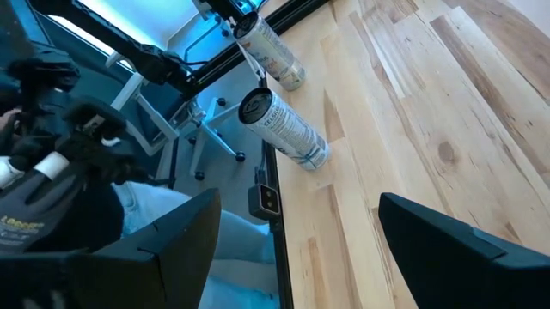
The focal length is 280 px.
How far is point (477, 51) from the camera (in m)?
0.380
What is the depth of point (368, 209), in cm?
37.8
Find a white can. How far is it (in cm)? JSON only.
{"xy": [268, 116], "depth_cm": 34.4}
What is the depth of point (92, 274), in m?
0.040
